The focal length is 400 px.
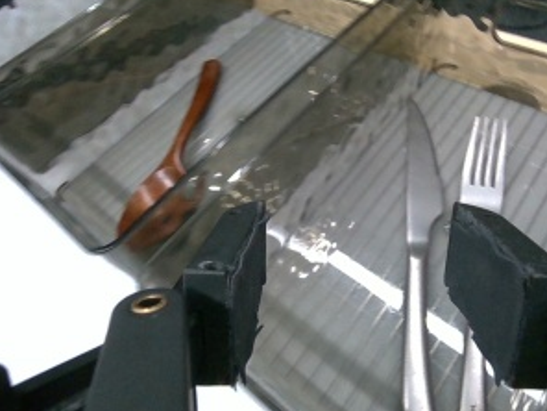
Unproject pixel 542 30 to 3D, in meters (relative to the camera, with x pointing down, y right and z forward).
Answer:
(-0.107, 0.163, 0.226)

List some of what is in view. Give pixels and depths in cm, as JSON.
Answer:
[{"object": "knife", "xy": [420, 258], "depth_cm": 21.3}, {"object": "fork", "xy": [479, 178], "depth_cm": 23.0}, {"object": "wooden spoon", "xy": [169, 169], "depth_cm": 27.5}]

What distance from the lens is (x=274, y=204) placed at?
0.747ft

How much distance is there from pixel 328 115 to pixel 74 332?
0.192m

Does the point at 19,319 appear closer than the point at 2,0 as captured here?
Yes

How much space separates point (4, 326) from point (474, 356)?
266 millimetres

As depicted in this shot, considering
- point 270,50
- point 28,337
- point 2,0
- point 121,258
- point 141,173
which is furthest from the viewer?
point 2,0

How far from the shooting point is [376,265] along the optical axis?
219 millimetres

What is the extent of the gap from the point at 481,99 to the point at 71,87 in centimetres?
28.9

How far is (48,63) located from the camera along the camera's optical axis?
0.284m

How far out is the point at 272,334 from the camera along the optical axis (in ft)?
0.706

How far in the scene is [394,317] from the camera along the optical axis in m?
0.202

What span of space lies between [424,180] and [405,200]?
0.060ft

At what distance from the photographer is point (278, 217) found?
9.28 inches

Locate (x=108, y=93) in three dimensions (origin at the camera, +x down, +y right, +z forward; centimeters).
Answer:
(-8.5, -12.4, 31.7)

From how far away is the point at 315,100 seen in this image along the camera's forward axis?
21.8cm

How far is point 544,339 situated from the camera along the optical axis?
0.218 feet

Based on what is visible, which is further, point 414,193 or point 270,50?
point 270,50
